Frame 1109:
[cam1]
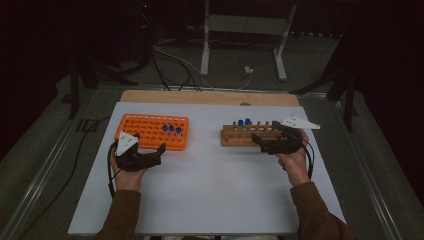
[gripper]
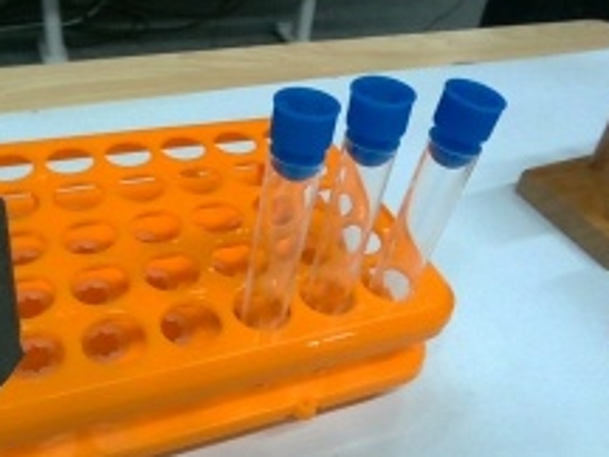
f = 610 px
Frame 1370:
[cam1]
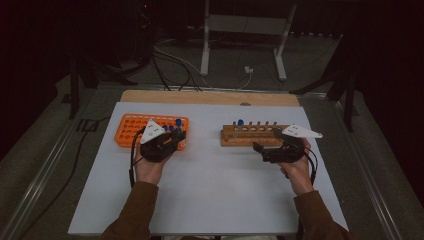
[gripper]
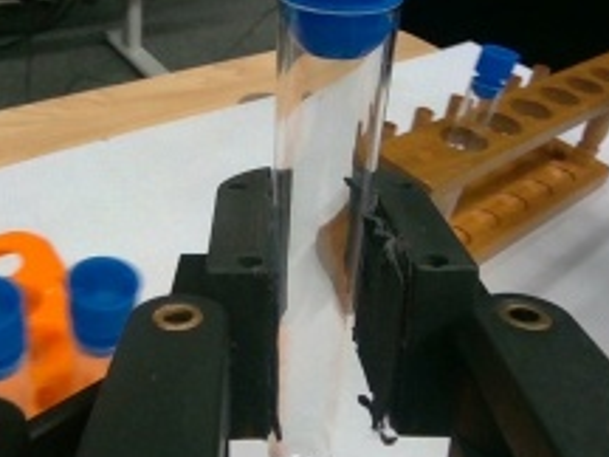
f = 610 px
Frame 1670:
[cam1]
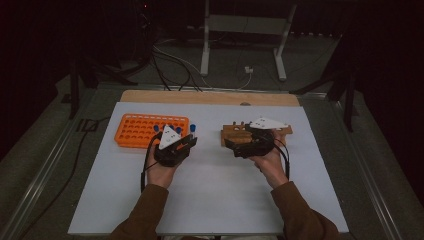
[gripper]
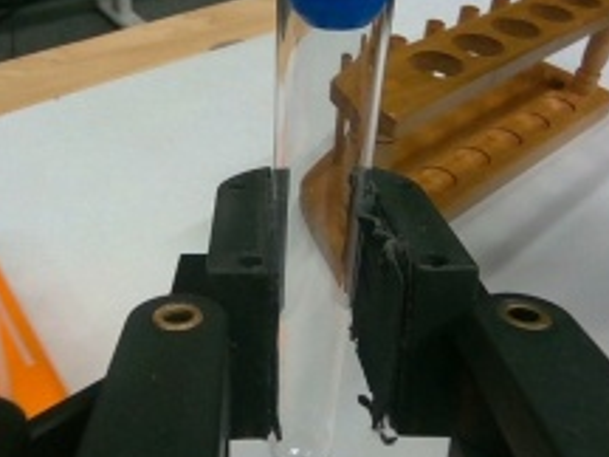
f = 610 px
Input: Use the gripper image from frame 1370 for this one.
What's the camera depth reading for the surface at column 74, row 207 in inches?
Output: 13.0
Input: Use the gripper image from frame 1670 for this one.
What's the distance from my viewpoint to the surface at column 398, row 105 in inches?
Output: 8.6
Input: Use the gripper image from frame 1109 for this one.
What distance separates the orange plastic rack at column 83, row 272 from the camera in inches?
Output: 7.4
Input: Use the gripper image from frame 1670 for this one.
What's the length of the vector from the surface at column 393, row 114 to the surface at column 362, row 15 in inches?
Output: 6.1
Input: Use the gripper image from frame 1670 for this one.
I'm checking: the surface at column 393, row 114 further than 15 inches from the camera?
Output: nope
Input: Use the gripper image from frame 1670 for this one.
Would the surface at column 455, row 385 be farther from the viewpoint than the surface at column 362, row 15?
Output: yep
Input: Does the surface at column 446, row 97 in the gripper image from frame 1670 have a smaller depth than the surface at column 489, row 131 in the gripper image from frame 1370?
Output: yep
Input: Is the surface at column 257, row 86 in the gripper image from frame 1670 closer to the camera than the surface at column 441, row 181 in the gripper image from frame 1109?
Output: nope
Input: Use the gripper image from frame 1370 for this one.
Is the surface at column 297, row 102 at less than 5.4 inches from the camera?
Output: yep
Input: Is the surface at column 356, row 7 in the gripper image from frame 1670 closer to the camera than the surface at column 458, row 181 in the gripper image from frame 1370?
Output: yep
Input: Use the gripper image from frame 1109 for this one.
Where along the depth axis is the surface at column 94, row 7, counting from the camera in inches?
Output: 76.0
